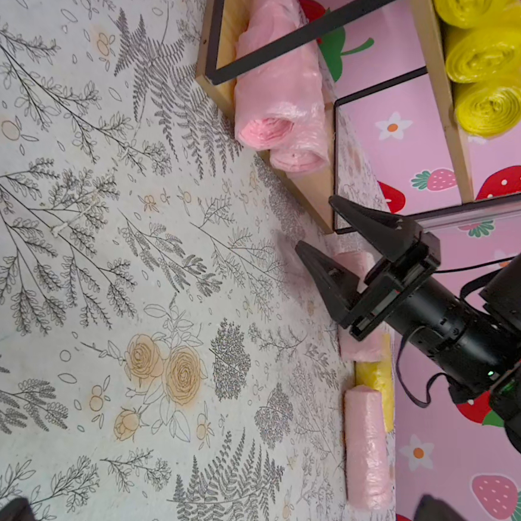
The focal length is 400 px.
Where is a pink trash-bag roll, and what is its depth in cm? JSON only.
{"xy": [281, 89], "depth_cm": 32.6}
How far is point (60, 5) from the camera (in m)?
0.231
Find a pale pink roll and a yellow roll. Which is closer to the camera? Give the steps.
Pale pink roll: at (368, 467), depth ≈ 49.2 cm
Yellow roll: at (487, 49), depth ≈ 28.7 cm
Depths: 28.7 < 49.2
Closer: yellow roll
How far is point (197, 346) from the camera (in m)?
0.296
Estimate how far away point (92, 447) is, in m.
0.217
